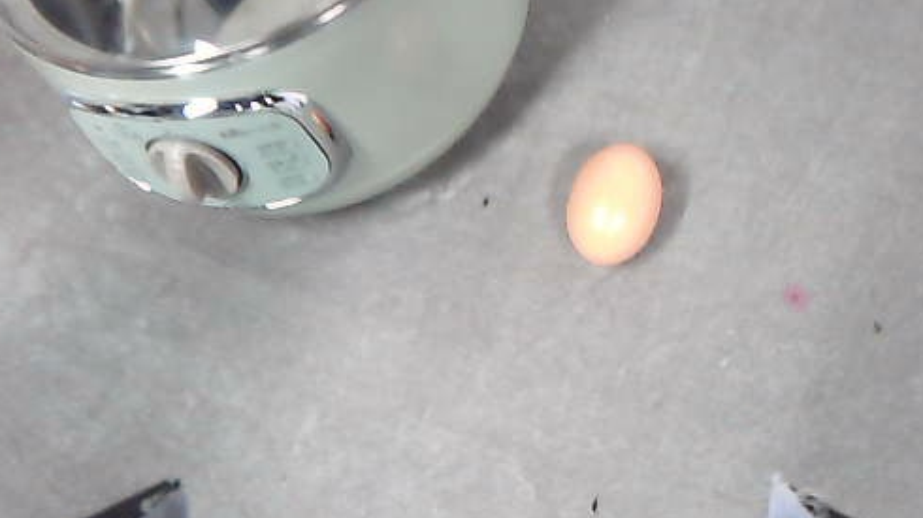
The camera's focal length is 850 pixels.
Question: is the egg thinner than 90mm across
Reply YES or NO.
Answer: YES.

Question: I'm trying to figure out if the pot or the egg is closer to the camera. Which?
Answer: Between the pot and the egg, the lens is nearest to the pot.

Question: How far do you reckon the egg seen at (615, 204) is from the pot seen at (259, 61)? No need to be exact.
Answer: A string stretched from the egg to the pot would measure 162mm.

